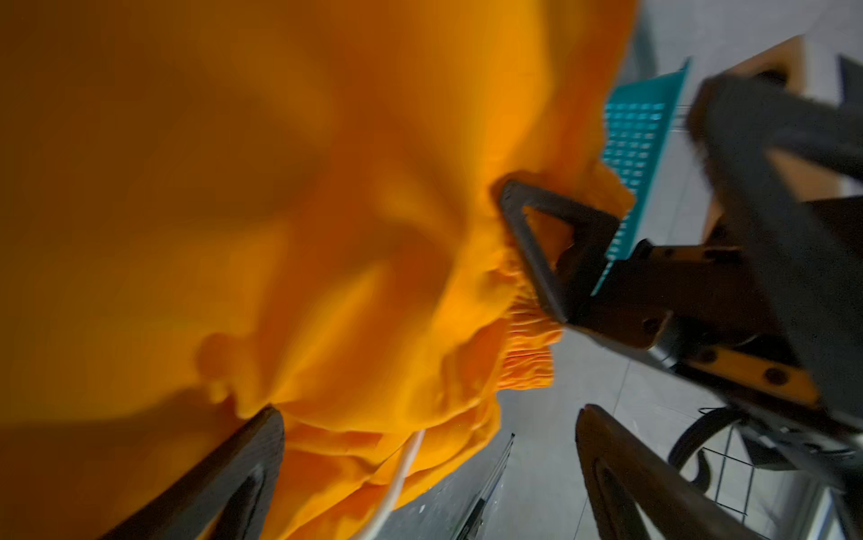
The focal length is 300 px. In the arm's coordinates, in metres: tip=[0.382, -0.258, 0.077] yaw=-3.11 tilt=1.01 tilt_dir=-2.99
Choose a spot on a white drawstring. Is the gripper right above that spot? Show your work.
White drawstring: at (388, 505)
Going straight down, the gripper lands at: (369, 400)
Error right in the image ~ 0.006 m
Error up in the image ~ -0.060 m
Image right, in the arm's axes = (cos(yaw), sin(yaw)) = (cos(-3.11), sin(-3.11)) = (-1.000, -0.032)
Image up, in the arm's axes = (-sin(yaw), cos(yaw)) = (0.032, -1.000)
Move = error right * image right + error up * image up = 0.006 * (-1.000, -0.032) + (-0.060) * (0.032, -1.000) = (-0.008, 0.060) m
Target = tip + move = (0.382, -0.258) + (-0.008, 0.060) = (0.374, -0.198) m
Length of the move = sqrt((-0.008)**2 + 0.060**2) = 0.061 m
Lined up (within 0.02 m)? 0.061 >= 0.02, so no
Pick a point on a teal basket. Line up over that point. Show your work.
Teal basket: at (642, 104)
Going straight down, the gripper lands at: (369, 400)
Error right in the image ~ 0.423 m
Error up in the image ~ 0.116 m
Image right, in the arm's axes = (cos(yaw), sin(yaw)) = (cos(-3.11), sin(-3.11)) = (-1.000, -0.032)
Image up, in the arm's axes = (-sin(yaw), cos(yaw)) = (0.032, -1.000)
Move = error right * image right + error up * image up = 0.423 * (-1.000, -0.032) + 0.116 * (0.032, -1.000) = (-0.419, -0.130) m
Target = tip + move = (0.382, -0.258) + (-0.419, -0.130) = (-0.037, -0.388) m
Length of the move = sqrt((-0.419)**2 + (-0.130)**2) = 0.439 m
Lined up to begin with (within 0.02 m)? 0.439 >= 0.02, so no
